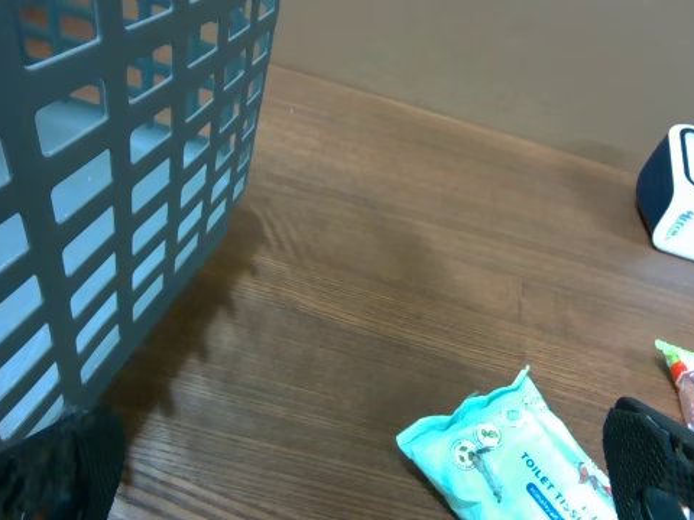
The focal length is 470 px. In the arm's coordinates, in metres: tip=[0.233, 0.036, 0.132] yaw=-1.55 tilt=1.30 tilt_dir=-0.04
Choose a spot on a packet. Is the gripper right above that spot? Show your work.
Packet: pixel (499, 455)
Going straight down, the gripper lands: below the picture
Offset right in the picture ≈ 0.089 m
Offset up in the picture ≈ 0.055 m
Picture right, in the arm's axes = (cos(yaw), sin(yaw)) = (cos(-1.55), sin(-1.55)) = (0.021, -1.000)
Picture up, in the arm's axes = (-sin(yaw), cos(yaw)) = (1.000, 0.021)
Move = offset right × picture right + offset up × picture up = 0.089 × (0.021, -1.000) + 0.055 × (1.000, 0.021) = (0.057, -0.088) m
New position = tip + move = (0.233, 0.036) + (0.057, -0.088) = (0.290, -0.052) m
Length of the move = √(0.057² + (-0.088)²) = 0.105 m
Lined up (within 0.02 m)? 0.105 ≥ 0.02, so no
